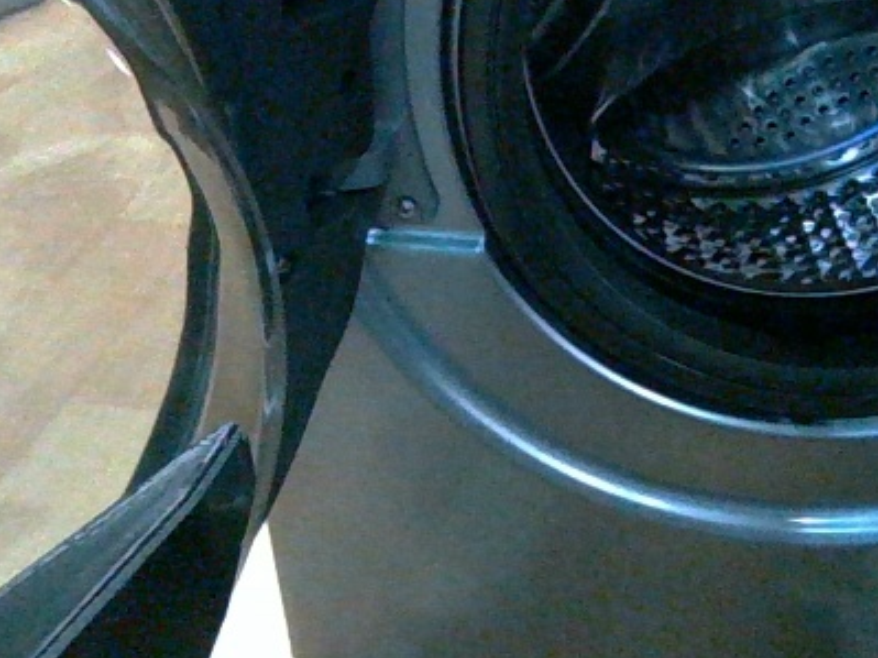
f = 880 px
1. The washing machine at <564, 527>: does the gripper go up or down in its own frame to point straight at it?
down
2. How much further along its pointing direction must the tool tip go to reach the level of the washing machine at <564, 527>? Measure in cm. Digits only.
29.3
